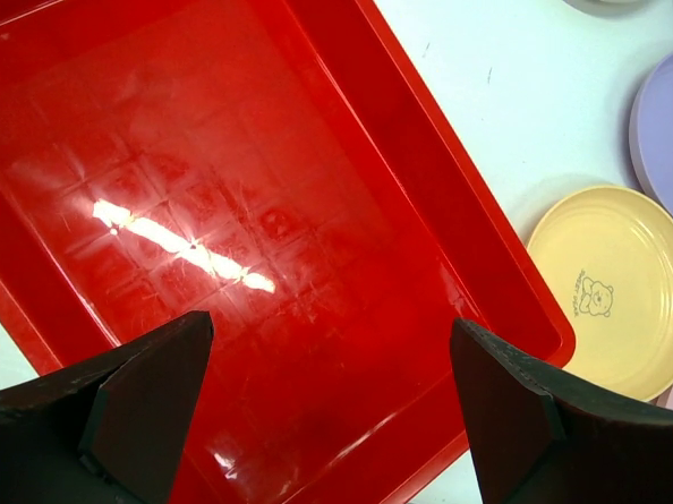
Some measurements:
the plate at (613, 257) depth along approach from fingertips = 20.1 centimetres
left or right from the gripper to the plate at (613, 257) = Right
